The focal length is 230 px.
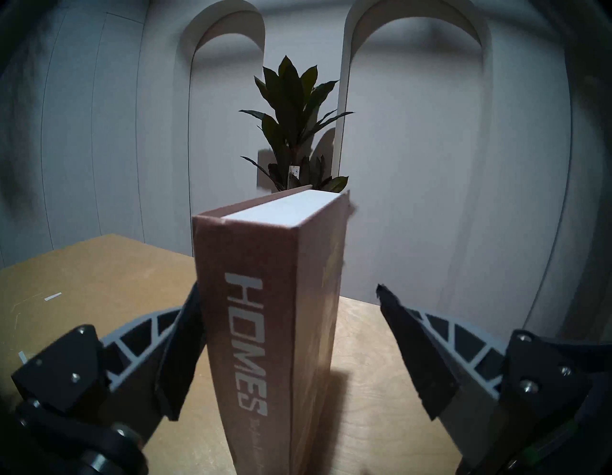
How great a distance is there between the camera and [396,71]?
1.236m

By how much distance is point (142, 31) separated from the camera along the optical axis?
147.5 cm

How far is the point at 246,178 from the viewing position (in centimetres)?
173.2

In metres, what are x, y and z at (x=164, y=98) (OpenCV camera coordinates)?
(-1.058, -1.067, 1.596)

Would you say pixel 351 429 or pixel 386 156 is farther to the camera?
pixel 386 156

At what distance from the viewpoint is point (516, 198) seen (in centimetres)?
101.9

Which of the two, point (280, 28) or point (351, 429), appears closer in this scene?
point (351, 429)

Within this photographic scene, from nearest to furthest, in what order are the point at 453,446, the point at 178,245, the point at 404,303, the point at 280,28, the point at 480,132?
the point at 453,446 < the point at 480,132 < the point at 280,28 < the point at 404,303 < the point at 178,245

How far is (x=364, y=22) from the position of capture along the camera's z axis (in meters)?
1.209

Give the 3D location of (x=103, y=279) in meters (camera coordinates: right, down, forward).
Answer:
(-0.502, 0.104, 0.520)

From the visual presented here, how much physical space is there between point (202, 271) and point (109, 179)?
2.212 meters

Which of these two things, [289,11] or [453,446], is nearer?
[453,446]

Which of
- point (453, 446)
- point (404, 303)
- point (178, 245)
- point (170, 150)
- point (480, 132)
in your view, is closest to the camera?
point (453, 446)

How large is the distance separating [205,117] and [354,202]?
1332 mm

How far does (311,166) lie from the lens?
1.344 meters

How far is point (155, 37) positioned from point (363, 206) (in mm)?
2103

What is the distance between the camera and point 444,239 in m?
1.371

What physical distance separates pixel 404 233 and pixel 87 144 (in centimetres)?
230.6

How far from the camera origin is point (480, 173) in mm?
1103

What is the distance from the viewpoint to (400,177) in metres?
1.383

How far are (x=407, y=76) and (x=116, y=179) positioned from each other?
2.224 m

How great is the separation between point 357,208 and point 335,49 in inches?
36.88

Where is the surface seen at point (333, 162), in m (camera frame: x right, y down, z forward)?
(0.182, -0.446, 1.358)
